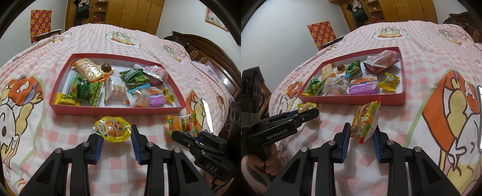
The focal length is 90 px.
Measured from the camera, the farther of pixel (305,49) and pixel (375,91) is pixel (305,49).
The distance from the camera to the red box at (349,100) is 16.0 cm.
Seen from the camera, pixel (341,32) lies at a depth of 238.5 cm.
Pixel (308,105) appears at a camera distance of 17.6 cm.
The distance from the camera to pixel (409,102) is 14.0 cm.
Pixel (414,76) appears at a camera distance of 16.7 cm.
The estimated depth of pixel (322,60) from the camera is 48.4 cm.
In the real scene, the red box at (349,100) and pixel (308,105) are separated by 9.5 cm, point to point.
